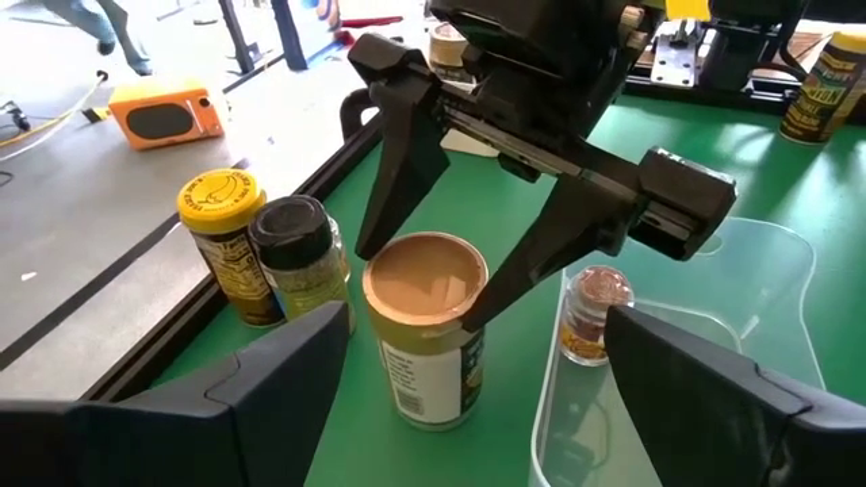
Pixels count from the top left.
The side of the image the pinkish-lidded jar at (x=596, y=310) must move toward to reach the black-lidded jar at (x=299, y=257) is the left.
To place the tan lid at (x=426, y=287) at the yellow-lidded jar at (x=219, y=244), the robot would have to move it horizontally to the left in the image.
